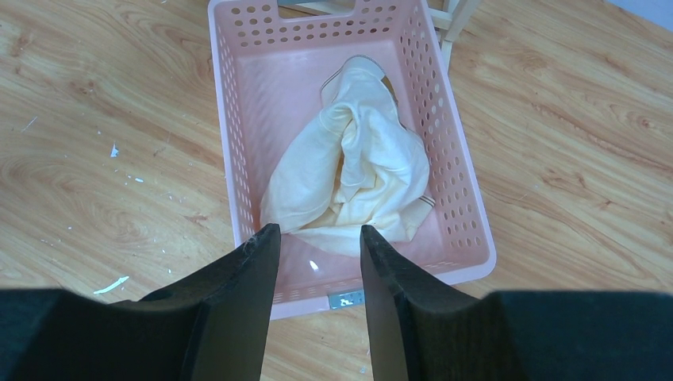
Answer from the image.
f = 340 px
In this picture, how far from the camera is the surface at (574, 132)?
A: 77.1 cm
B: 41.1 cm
B

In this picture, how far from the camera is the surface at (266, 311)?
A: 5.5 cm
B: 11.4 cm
B

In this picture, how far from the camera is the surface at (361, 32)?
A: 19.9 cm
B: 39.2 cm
B

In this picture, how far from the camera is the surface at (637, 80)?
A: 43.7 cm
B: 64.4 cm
A

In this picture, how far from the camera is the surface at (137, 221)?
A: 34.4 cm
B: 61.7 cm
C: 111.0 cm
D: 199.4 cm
A

